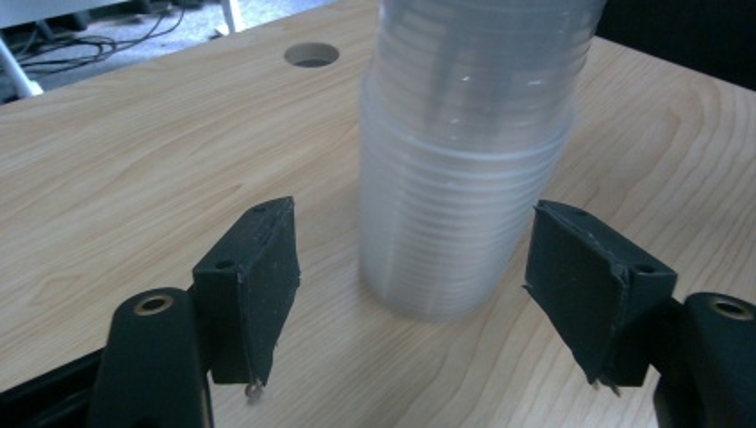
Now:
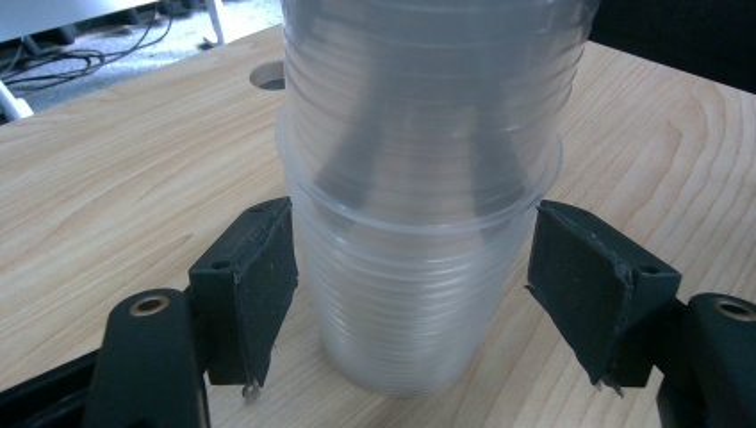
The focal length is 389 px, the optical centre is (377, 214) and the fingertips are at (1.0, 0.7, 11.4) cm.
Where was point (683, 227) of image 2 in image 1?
[678, 197]
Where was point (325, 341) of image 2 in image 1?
[367, 269]
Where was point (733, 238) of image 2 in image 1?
[722, 207]
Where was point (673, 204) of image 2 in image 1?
[670, 177]
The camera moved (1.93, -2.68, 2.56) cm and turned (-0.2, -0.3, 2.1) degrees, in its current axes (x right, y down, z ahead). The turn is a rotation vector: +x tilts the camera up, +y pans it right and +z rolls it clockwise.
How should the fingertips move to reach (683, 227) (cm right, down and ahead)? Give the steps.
Match in image 1: (678, 197)
Lens distortion: small
With the camera's turn undone = (678, 197) rotated by (0.2, 0.3, -2.1) degrees = (680, 184)
Disparity in y = 184 − 227 = -43 px
Pixels from centre = 184 − 214 = -30 px
Depth = (focal length × move down − pixels from centre × move ahead) ÷ disparity = (389 × (-2.68) − (-30) × 2.56) ÷ (-43) = (-1042.52 − (-76.8)) ÷ (-43) = -965.72 ÷ (-43) = 22.5 cm
Right of the camera ≈ 17.9 cm
Down from the camera ≈ 0.7 cm
Offset = (right, down, depth) − fingertips = (17.9, 0.7, 22.5) − (1.0, 0.7, 11.4) = (16.9, 0.0, 11.1) cm
Between the fingers? no
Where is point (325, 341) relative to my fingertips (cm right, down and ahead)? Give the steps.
Match in image 1: (367, 269)
Lens distortion: small
With the camera's turn undone = (367, 269) rotated by (0.2, 0.3, -2.1) degrees = (371, 268)
Disparity in y = 268 − 341 = -73 px
Pixels from centre = 268 − 214 = 54 px
Depth = (focal length × move down − pixels from centre × move ahead) ÷ disparity = (389 × (-2.68) − 54 × 2.56) ÷ (-73) = (-1042.52 − 138.24) ÷ (-73) = -1180.76 ÷ (-73) = 16.2 cm
Right of the camera = (x − centre x) × depth ÷ focal length = (325 − 377) × 16.2 ÷ 389 = -2.2 cm
Down from the camera = (y − centre y) × depth ÷ focal length = (341 − 214) × 16.2 ÷ 389 = 5.3 cm
Offset = (right, down, depth) − fingertips = (-2.2, 5.3, 16.2) − (1.0, 0.7, 11.4) = (-3.2, 4.6, 4.8) cm
Between the fingers? no
